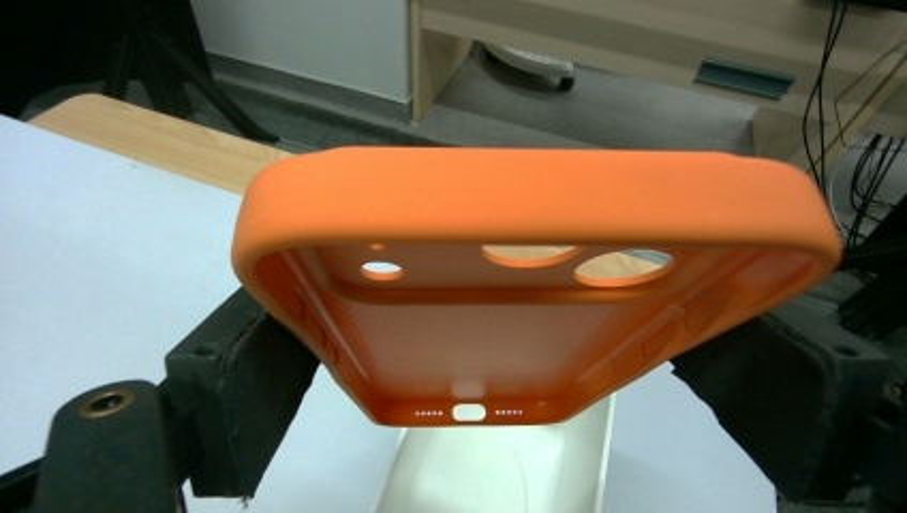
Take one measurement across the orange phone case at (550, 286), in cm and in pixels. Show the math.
Real size ≈ 6.7 cm
Endpoints: (247, 286), (807, 286)
Size in the image = 807 - 247 = 560 px
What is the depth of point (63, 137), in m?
0.50
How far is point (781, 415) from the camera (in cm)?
7.0
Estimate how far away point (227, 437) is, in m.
0.07
